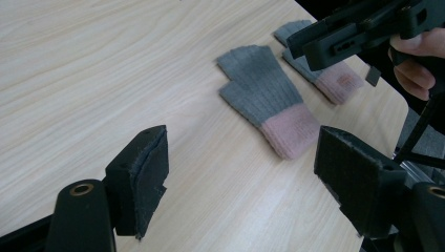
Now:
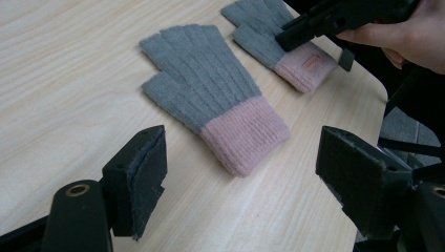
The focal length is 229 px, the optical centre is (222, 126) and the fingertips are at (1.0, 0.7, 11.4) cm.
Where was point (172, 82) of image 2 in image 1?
[240, 89]
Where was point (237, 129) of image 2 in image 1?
[286, 126]
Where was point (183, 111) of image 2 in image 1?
[248, 111]
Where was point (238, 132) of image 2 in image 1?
[287, 128]
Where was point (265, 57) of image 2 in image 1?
[307, 72]
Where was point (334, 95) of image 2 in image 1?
[360, 106]
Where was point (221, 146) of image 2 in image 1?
[276, 137]
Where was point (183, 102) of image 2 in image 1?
[248, 104]
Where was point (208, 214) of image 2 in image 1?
[263, 185]
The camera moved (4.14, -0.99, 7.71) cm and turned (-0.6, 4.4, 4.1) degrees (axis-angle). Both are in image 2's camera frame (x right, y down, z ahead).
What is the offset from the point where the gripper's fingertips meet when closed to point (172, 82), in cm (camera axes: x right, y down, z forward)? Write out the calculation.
Same point in image 1: (240, 89)
Lens distortion: small
With the camera's turn undone = (240, 89) rotated by (0.6, -4.4, -4.1) degrees = (220, 86)
Shift in x = 220 - 172 = 48 px
Pixels from centre = 220 - 222 = -2 px
Depth = (focal length * move right - pixels from centre * move ahead) / shift = (229 * 4.14 - (-2) * 7.71) / 48 = (948.06 - (-15.42)) / 48 = 963.48 / 48 = 20.1 cm
Right of the camera = (x - centre x) * depth / focal length = (172 - 222) * 20.1 / 229 = -4.4 cm
Down from the camera = (y - centre y) * depth / focal length = (82 - 126) * 20.1 / 229 = -3.9 cm
Offset = (right, down, depth) - fingertips = (-4.4, -3.9, 20.1) - (1.0, 0.7, 11.4) = (-5.4, -4.6, 8.7) cm
Is that point where the fingertips would close? no
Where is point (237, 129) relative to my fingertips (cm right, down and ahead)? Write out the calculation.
Same point in image 1: (286, 126)
Lens distortion: small
With the camera's turn undone = (286, 126) rotated by (0.6, -4.4, -4.1) degrees = (267, 120)
Shift in x = 267 - 237 = 30 px
Pixels from centre = 267 - 222 = 45 px
Depth = (focal length * move right - pixels from centre * move ahead) / shift = (229 * 4.14 - 45 * 7.71) / 30 = (948.06 - 346.95) / 30 = 601.11 / 30 = 20.0 cm
Right of the camera = (x - centre x) * depth / focal length = (237 - 222) * 20.0 / 229 = 1.3 cm
Down from the camera = (y - centre y) * depth / focal length = (129 - 126) * 20.0 / 229 = 0.3 cm
Offset = (right, down, depth) - fingertips = (1.3, 0.3, 20.0) - (1.0, 0.7, 11.4) = (0.3, -0.4, 8.6) cm
Is that point where the fingertips would close? no
